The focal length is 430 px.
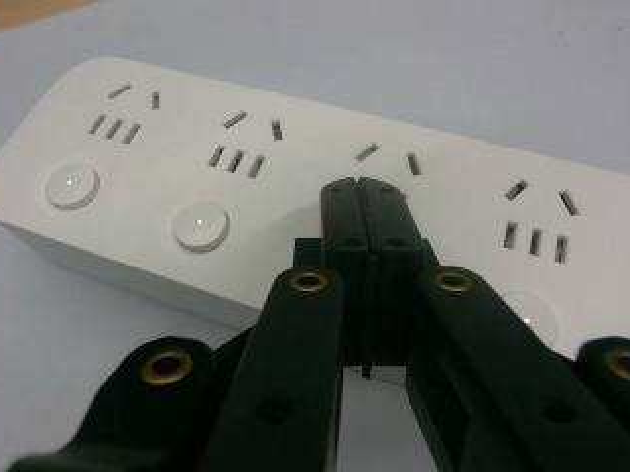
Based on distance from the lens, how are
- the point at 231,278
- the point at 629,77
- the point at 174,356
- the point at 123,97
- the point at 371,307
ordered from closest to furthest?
the point at 174,356
the point at 371,307
the point at 231,278
the point at 123,97
the point at 629,77

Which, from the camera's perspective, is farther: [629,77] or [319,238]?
[629,77]

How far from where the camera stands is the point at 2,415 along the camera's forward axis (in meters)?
0.128

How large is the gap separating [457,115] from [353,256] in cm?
11.3

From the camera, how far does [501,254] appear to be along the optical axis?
10.7cm

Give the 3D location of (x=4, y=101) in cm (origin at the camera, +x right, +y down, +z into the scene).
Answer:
(-13.7, -6.0, 19.0)

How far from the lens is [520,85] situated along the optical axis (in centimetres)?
17.4

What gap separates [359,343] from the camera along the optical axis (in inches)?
3.43

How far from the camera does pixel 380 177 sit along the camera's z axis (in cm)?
12.0

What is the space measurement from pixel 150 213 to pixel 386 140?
0.231 feet

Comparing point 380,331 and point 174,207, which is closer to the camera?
point 380,331

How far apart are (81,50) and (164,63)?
44 millimetres

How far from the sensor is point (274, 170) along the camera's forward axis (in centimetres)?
12.3

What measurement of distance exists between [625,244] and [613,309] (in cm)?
1.9

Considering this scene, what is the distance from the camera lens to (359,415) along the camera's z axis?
0.120 m

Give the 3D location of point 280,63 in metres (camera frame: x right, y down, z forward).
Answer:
(-0.015, -0.077, 0.189)

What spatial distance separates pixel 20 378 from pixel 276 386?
0.118 metres

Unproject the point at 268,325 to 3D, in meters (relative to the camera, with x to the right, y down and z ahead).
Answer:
(-0.007, 0.014, 0.066)

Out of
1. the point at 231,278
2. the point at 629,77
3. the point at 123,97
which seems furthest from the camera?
the point at 629,77

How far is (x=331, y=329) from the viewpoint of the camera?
6.5 cm

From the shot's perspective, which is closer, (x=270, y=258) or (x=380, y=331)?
(x=380, y=331)

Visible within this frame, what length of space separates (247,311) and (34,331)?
0.080m

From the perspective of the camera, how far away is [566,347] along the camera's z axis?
0.096 m
